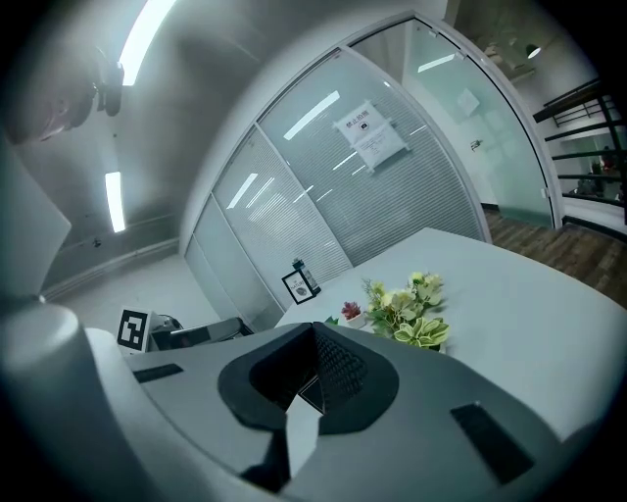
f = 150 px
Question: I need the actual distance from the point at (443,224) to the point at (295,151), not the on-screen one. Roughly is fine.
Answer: 52 in.

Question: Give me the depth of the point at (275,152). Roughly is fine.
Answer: 48 in.

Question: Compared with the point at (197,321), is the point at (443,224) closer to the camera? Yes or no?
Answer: Yes.

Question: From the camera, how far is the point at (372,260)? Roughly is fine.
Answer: 34 in.

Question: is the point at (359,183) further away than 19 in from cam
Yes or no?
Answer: Yes.

